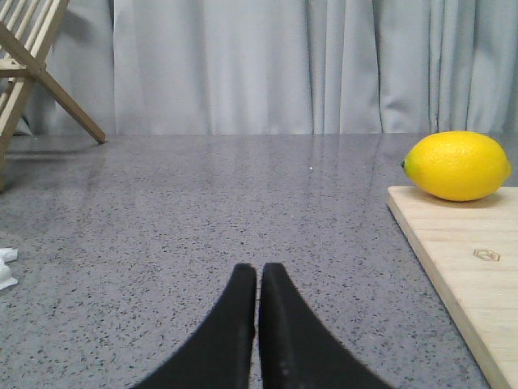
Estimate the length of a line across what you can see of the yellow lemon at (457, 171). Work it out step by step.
True size ≈ 6.4 cm
Endpoints: (457, 130), (457, 201)
Size in pixels = 201 − 130 = 71 px
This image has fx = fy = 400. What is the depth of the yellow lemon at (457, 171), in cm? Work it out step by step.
Depth = focal length × true size ÷ size in pixels = 400 × 6.4 ÷ 71 = 36.1 cm
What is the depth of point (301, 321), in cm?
8.3
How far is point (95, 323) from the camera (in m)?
0.255
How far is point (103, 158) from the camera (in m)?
0.606
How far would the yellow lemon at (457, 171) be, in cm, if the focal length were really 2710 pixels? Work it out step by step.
Depth = focal length × true size ÷ size in pixels = 2710 × 6.4 ÷ 71 = 244.3 cm
